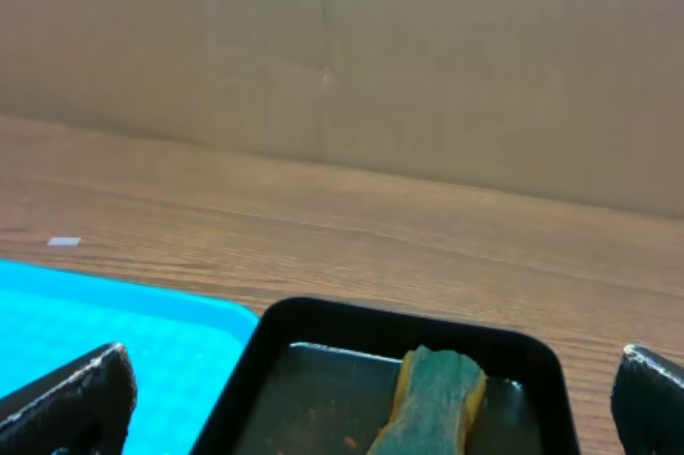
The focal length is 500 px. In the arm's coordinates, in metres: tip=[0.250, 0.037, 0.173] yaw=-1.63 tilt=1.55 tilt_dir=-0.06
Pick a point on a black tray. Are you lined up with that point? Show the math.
Black tray: at (368, 406)
Going straight down, the gripper lands: below the image
Error right in the image ≈ 0.013 m
Error up in the image ≈ 0.147 m
Image right, in the arm's axes = (cos(yaw), sin(yaw)) = (cos(-1.63), sin(-1.63)) = (-0.059, -0.998)
Image up, in the arm's axes = (-sin(yaw), cos(yaw)) = (0.998, -0.059)
Move = error right × image right + error up × image up = 0.013 × (-0.059, -0.998) + 0.147 × (0.998, -0.059) = (0.146, -0.022) m
Target = tip + move = (0.250, 0.037) + (0.146, -0.022) = (0.396, 0.015) m
Distance to move = √(0.146² + (-0.022)²) = 0.148 m
Lined up (within 0.02 m)? 0.148 ≥ 0.02, so no
